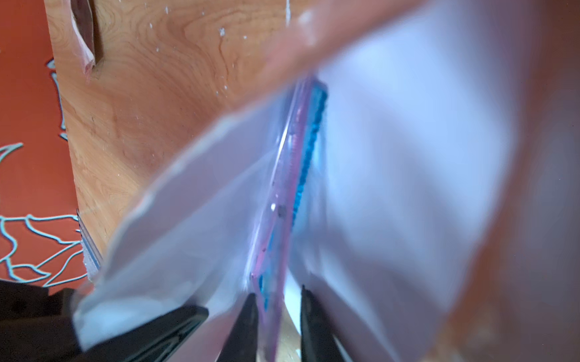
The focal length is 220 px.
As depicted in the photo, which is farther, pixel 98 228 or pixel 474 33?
pixel 98 228

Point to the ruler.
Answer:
(279,207)

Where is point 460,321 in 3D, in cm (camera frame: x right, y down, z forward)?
(5.6, 4.4, 7.8)

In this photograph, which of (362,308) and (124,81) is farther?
(124,81)

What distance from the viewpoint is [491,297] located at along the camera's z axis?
0.072 m

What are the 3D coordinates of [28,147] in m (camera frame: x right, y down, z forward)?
(-0.552, -0.065, 0.442)

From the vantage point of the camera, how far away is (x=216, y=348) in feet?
0.572

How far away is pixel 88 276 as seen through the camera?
59.4 cm

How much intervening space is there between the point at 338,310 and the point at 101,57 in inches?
13.14

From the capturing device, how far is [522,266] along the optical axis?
6.6 cm

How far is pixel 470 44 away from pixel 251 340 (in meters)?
0.105

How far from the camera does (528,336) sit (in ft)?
0.225

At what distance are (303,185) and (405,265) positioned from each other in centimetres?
4.9

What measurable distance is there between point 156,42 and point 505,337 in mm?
240

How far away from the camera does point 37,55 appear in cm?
40.9

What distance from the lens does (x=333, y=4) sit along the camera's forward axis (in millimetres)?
83

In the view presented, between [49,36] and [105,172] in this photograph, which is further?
[49,36]

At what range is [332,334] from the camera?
72mm
